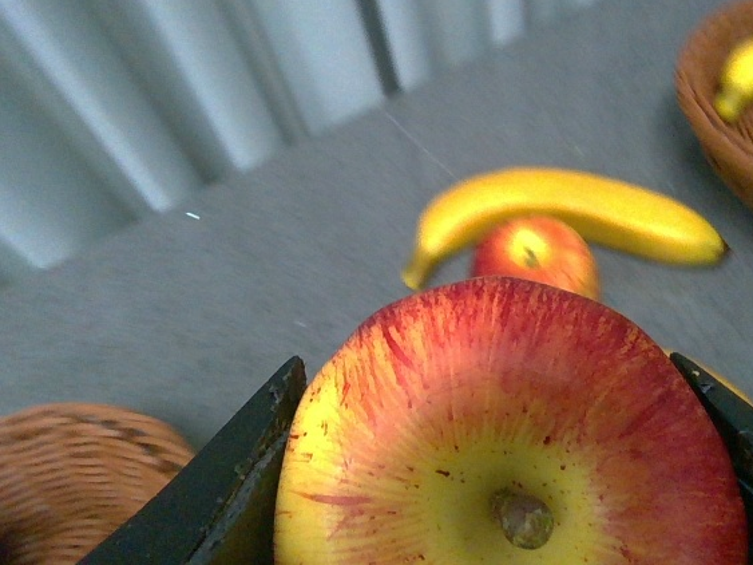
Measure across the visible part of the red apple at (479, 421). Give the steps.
Actual span ≈ 5.8 cm
Endpoints: (294, 421), (710, 421)
Span in the image = 710 − 294 = 416 px
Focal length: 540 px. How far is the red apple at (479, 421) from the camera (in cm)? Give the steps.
Distance from the camera = focal length × actual span ÷ span in the image = 540 × 5.8 ÷ 416 = 7.5 cm
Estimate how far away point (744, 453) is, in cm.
7.4
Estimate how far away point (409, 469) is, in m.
0.07
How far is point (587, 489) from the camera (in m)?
0.07
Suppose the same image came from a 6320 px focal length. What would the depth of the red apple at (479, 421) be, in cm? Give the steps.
Distance from the camera = focal length × actual span ÷ span in the image = 6320 × 5.8 ÷ 416 = 88.1 cm
